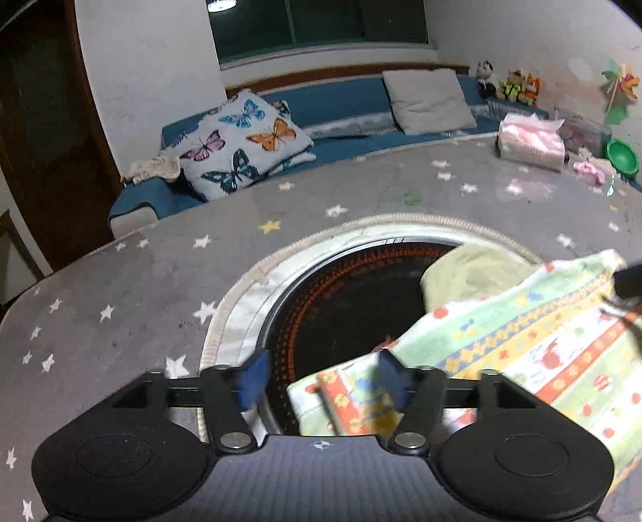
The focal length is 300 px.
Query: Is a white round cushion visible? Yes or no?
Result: No
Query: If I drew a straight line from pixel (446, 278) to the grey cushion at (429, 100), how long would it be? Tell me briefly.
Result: The direct distance between pixel (446, 278) and the grey cushion at (429, 100) works out to 1.861 m.
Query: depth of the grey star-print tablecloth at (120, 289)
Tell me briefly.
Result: The range from the camera to the grey star-print tablecloth at (120, 289) is 0.283 m.
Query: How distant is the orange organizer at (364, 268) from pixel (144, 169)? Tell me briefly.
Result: There isn't an orange organizer in this view.
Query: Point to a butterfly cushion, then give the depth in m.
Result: (244, 145), 1.225 m
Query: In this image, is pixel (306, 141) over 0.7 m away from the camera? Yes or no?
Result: Yes
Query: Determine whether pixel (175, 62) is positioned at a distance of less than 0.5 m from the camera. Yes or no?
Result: No
